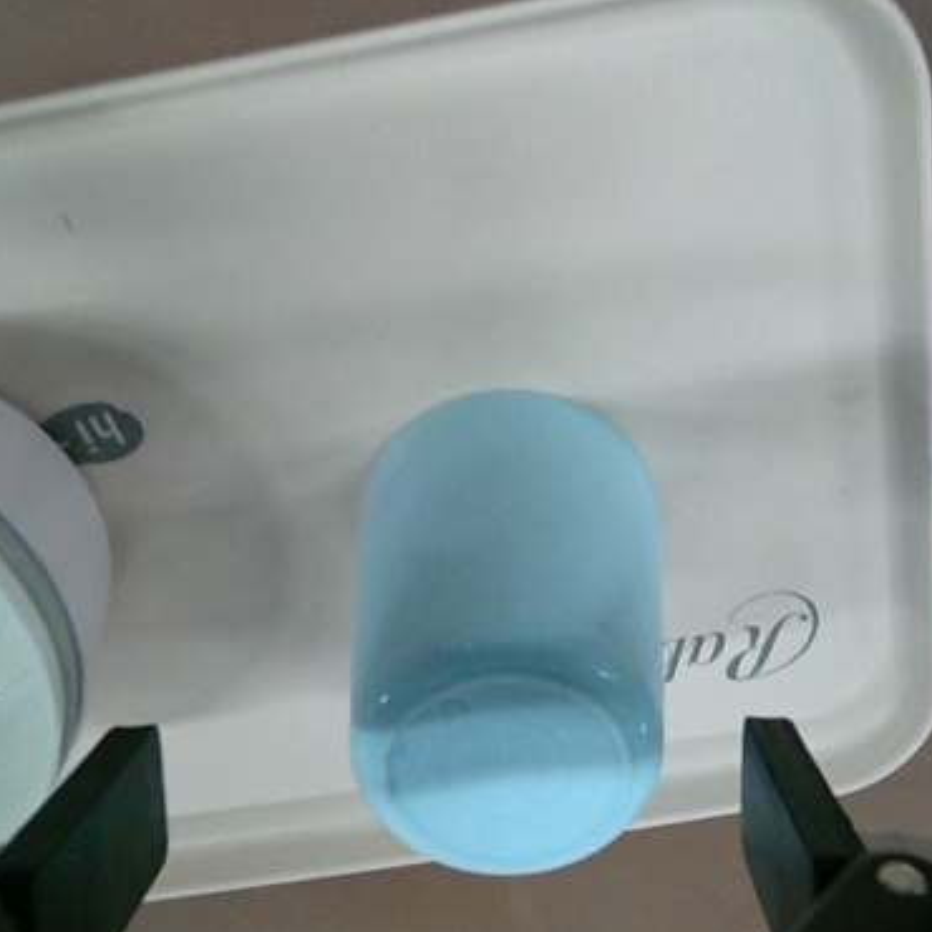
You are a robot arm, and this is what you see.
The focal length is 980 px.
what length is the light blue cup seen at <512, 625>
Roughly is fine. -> 10 cm
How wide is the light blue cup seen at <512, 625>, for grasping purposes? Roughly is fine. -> 6 cm
